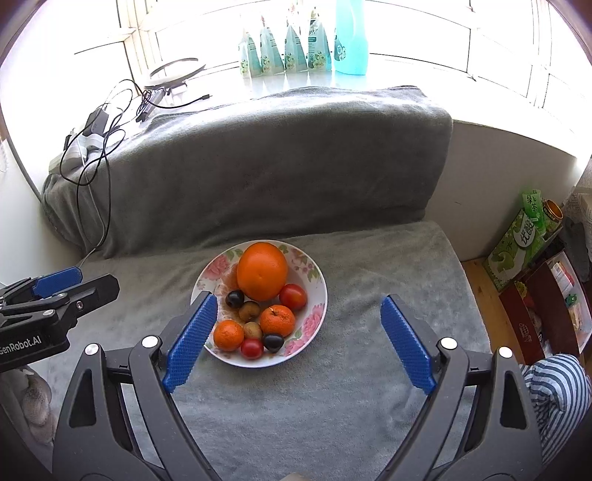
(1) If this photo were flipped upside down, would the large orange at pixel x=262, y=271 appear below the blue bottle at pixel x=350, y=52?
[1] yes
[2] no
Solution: [2] no
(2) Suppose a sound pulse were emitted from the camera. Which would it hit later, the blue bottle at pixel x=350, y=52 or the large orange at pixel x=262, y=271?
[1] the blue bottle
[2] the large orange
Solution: [1] the blue bottle
